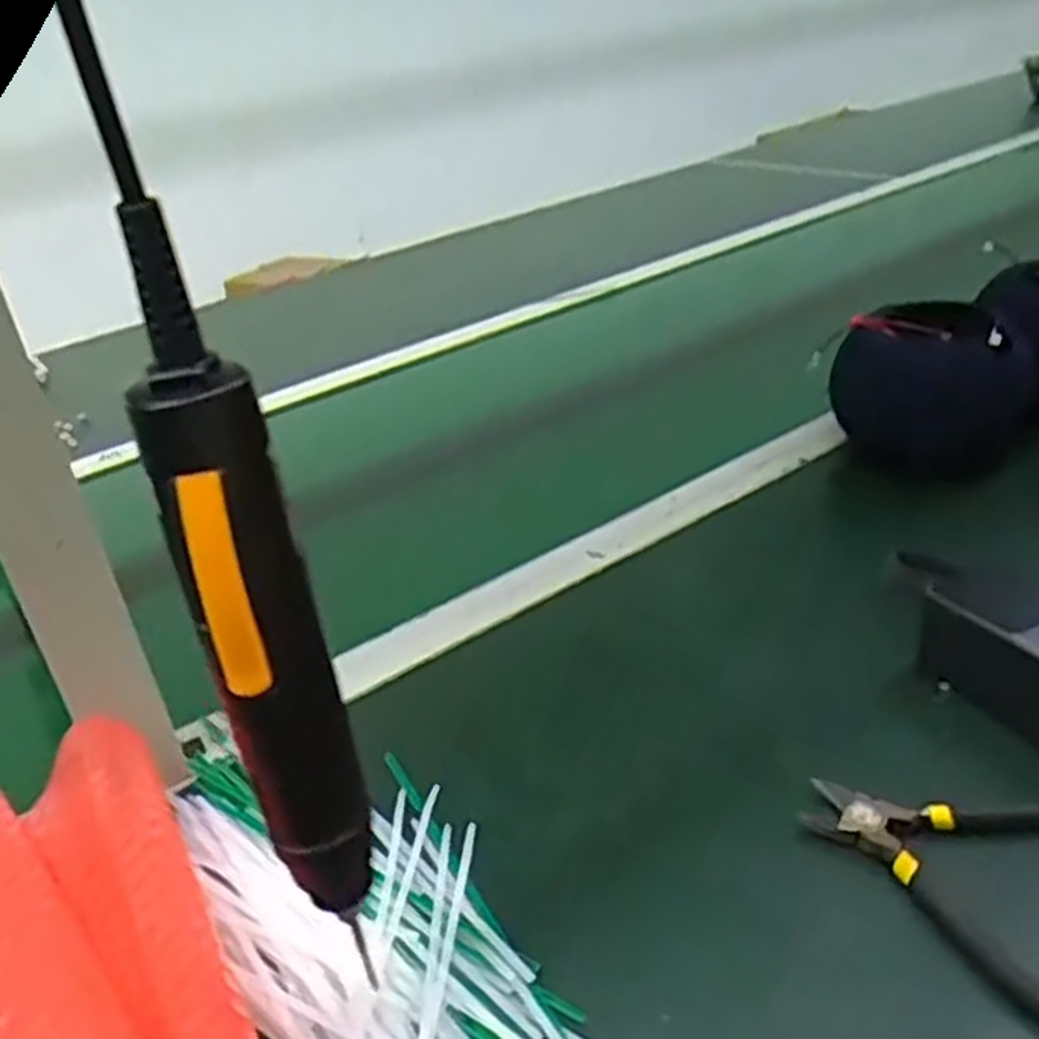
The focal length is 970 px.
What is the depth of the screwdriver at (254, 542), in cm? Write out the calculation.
Edge pixels: (143, 197), (371, 977)
Real size across the view ≈ 22.2 cm
Apparent size = √((371 − 143)² + (977 − 197)²) = 813 px
Distance = focal length × real size ÷ apparent size = 970 × 22.2 ÷ 813 = 26.5 cm
